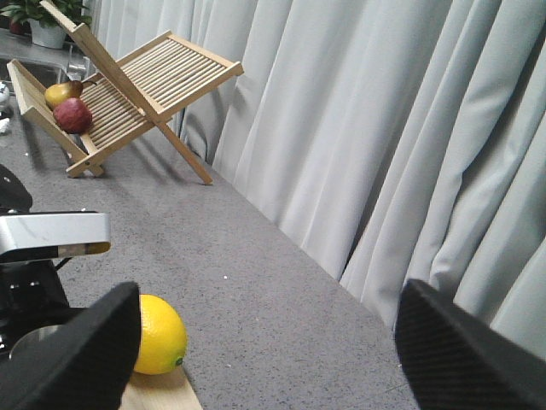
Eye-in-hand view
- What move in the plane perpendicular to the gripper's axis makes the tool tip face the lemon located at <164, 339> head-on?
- Left: 9.7cm; down: 18.0cm
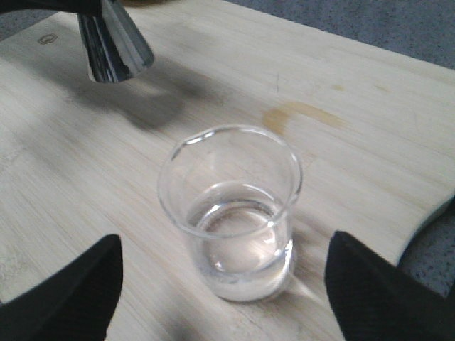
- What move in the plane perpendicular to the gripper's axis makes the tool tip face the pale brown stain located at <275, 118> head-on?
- Right: 3.0cm; up: 2.0cm
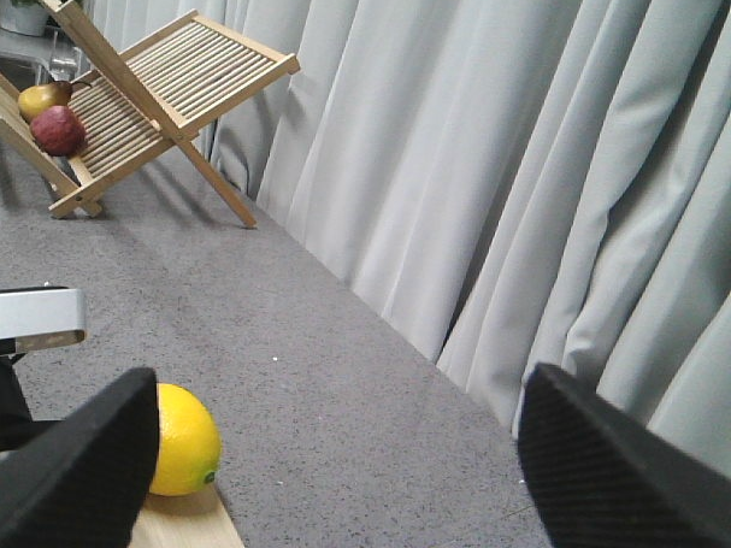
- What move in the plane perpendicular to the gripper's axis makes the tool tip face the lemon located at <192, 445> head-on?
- Left: 9.8cm; down: 17.9cm
